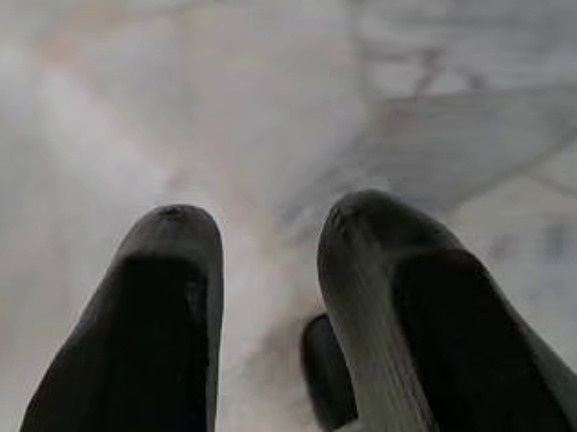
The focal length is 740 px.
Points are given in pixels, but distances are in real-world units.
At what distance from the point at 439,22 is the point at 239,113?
218mm

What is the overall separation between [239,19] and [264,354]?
332 millimetres

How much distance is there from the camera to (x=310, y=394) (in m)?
0.682

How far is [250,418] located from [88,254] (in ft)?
0.718

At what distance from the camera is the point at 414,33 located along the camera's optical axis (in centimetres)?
73.0

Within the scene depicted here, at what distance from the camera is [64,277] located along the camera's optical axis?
70.5cm

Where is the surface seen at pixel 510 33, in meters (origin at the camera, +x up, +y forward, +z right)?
(0.180, 0.738, 0.218)

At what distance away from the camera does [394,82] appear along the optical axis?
717 mm

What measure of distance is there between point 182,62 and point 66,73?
0.412ft

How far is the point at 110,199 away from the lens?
0.714 m

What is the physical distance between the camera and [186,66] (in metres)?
0.730

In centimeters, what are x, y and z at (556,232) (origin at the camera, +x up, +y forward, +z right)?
(-1.4, 69.7, 24.2)

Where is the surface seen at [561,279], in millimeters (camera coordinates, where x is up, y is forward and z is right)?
(-57, 693, 245)

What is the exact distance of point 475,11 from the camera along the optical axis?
743 millimetres

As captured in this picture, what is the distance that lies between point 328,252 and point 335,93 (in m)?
0.628

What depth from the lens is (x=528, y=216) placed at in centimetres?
69.9

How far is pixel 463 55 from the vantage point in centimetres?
72.7

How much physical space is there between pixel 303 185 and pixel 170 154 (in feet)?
0.439
